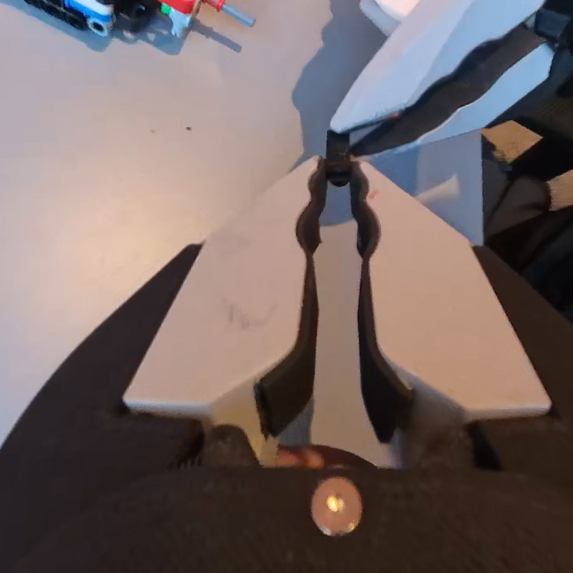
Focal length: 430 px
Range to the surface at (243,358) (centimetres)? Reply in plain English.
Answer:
Relative to the camera, the surface at (243,358) sits at a depth of 7.6 centimetres.
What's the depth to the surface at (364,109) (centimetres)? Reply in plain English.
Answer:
Looking through the camera, the surface at (364,109) is about 13.3 centimetres away.
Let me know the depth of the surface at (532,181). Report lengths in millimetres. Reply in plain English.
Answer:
The range from the camera to the surface at (532,181) is 380 millimetres.
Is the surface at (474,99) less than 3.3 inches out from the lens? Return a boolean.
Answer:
False
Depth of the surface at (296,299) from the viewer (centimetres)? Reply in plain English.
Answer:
From where the picture was taken, the surface at (296,299) is about 8.4 centimetres away.
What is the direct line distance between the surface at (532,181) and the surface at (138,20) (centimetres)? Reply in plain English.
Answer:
The estimated distance from the surface at (138,20) to the surface at (532,181) is 36.8 centimetres.
